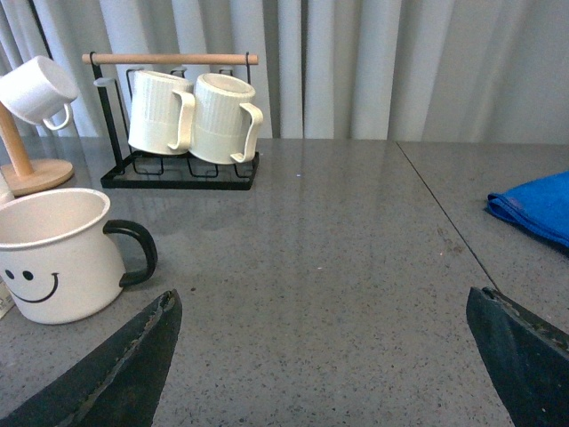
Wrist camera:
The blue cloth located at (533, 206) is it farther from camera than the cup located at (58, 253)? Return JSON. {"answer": true}
